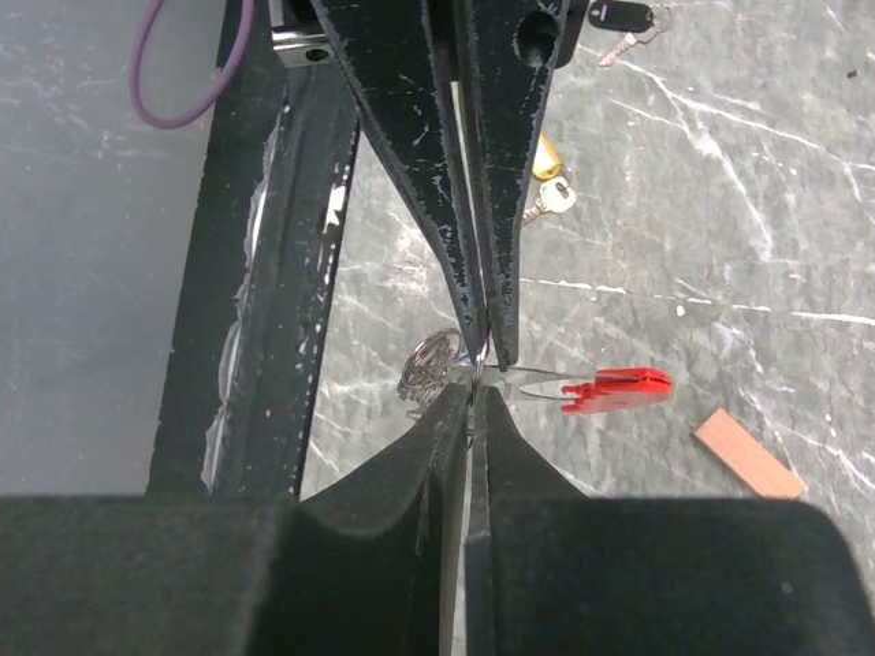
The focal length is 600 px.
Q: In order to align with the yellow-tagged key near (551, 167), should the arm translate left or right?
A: right
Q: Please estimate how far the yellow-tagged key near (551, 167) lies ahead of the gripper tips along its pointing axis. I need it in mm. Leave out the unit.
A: 287
